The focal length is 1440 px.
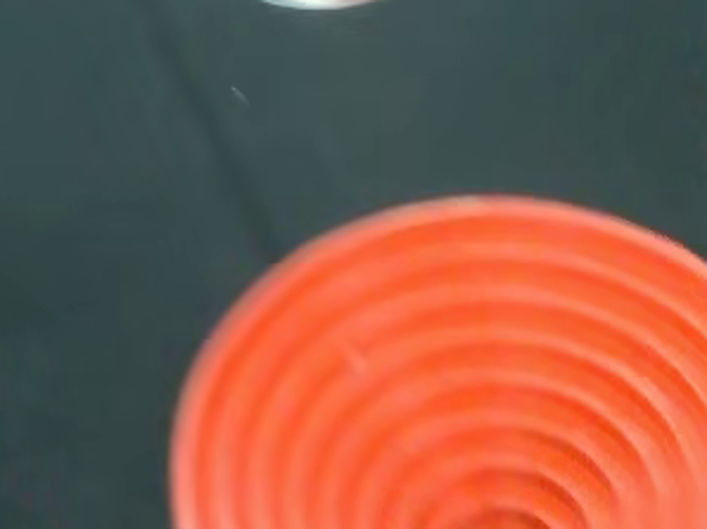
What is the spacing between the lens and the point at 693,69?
0.348 m

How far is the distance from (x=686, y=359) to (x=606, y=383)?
1.4cm

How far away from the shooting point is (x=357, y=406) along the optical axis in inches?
9.89

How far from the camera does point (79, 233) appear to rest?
1.098 ft

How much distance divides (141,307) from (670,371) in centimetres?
12.2

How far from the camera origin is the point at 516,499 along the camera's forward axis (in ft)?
0.840

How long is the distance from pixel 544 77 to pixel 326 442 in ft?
0.456

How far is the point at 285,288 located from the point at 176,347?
0.069 m

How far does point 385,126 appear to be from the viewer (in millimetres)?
347

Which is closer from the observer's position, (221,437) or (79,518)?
(221,437)

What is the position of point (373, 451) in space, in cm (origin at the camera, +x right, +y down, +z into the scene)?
(0.3, 3.2, 25.1)

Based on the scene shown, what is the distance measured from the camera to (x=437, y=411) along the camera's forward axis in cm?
25.6

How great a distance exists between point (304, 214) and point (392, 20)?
0.069m

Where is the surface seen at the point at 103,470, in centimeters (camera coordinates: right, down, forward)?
(-5.0, 4.2, 29.3)

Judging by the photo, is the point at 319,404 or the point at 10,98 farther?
the point at 10,98

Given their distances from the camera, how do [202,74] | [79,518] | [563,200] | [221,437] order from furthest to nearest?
[202,74], [563,200], [79,518], [221,437]

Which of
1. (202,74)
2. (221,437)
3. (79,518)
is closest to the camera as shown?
(221,437)

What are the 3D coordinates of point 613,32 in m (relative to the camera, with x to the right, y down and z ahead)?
(0.064, -0.057, 0.360)

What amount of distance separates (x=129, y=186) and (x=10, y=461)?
3.03 inches

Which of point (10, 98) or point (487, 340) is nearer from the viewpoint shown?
point (487, 340)

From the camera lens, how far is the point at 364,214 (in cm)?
32.9

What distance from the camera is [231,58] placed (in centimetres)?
36.9

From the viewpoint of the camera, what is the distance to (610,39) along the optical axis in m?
0.358
